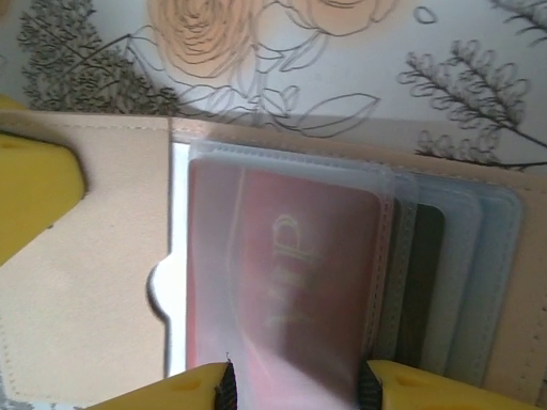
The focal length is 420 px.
lens-to-tan-peach folding card holder near (76, 306) distance - 0.138 meters.
line length point (107, 285) to the tan-peach folding card holder near (76, 306) - 0.016 meters.
depth order point (293, 312) vs point (107, 285) - farther - Point (107, 285).
distance camera to point (119, 161) - 0.118 meters.
depth offset point (22, 22) relative to point (41, 238) - 0.025 meters.
